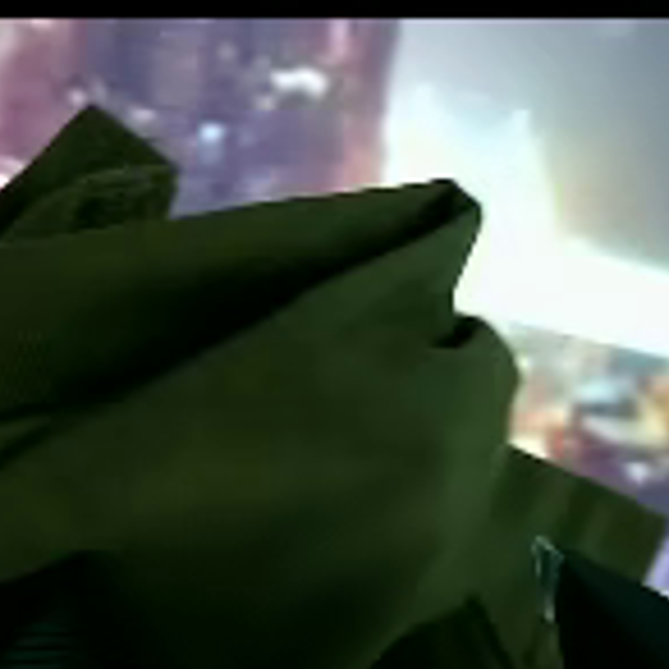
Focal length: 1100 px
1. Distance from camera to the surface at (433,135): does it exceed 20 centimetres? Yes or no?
Yes
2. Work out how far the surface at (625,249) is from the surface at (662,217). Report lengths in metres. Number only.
0.015
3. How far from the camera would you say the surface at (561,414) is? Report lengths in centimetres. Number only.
30.9
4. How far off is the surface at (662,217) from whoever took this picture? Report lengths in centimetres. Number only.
31.8
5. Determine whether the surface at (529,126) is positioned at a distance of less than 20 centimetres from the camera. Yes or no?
No
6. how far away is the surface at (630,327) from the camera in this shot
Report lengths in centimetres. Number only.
31.4
